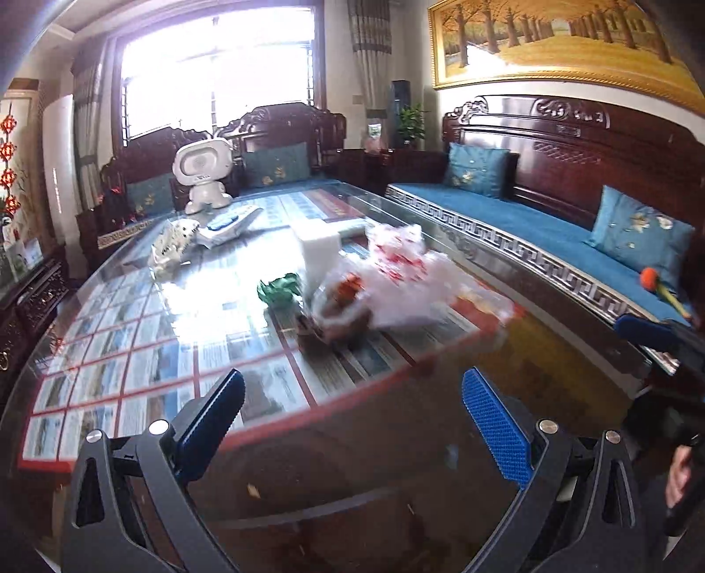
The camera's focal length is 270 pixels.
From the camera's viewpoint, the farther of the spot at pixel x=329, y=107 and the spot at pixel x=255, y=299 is the spot at pixel x=329, y=107.
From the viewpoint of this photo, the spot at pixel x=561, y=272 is 65 centimeters away.
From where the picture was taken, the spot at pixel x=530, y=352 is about 25 centimeters away.
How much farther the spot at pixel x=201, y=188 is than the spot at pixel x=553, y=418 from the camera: 74 centimeters.
